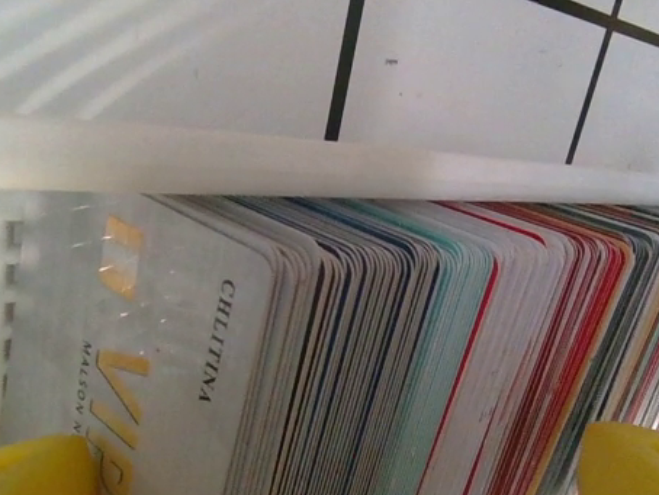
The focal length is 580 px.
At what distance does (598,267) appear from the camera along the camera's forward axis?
4.33 inches

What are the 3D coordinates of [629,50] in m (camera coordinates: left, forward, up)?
(-0.099, 0.190, 0.065)

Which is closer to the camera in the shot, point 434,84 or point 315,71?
point 315,71

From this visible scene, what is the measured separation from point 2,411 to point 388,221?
8.3 cm

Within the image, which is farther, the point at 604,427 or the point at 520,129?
the point at 520,129

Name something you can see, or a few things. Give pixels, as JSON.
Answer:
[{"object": "tray", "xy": [291, 157]}]

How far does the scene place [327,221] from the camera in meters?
0.08

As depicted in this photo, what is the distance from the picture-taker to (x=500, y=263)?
0.09 m

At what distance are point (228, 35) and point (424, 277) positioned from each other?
0.06 metres

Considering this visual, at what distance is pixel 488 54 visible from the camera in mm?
153

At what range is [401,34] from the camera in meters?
0.13

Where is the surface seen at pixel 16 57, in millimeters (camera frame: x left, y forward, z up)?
(51, 91, 31)

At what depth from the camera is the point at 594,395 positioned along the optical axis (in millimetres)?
131

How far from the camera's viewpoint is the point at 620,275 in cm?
11.7

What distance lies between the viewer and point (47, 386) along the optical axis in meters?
0.10

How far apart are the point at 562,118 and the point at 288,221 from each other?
0.436ft

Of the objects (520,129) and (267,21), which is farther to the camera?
(520,129)

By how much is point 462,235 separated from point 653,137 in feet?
0.56
